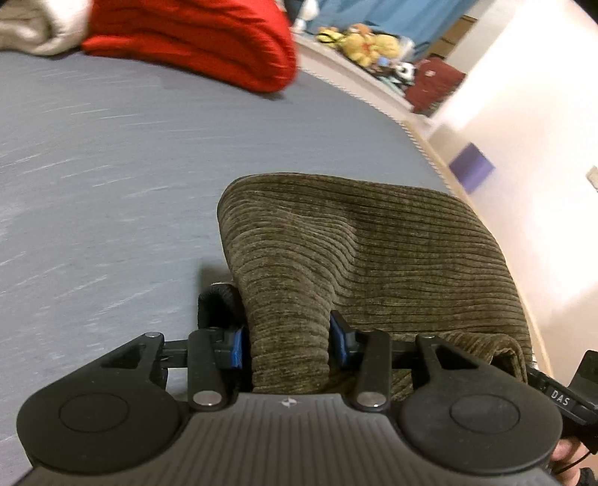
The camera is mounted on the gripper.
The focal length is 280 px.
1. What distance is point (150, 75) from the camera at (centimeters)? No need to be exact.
46cm
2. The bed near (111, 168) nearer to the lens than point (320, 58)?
yep
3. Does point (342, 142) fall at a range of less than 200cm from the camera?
yep
